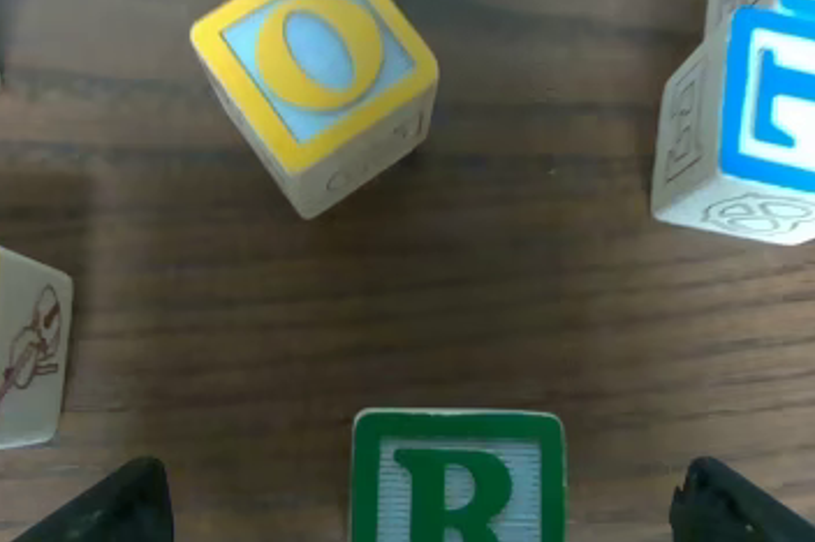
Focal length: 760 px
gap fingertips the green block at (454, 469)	1.1 cm
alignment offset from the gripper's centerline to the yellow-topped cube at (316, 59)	left by 1.5 cm, up by 4.6 cm
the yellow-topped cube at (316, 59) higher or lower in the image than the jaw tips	higher
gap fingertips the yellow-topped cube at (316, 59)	6.6 cm
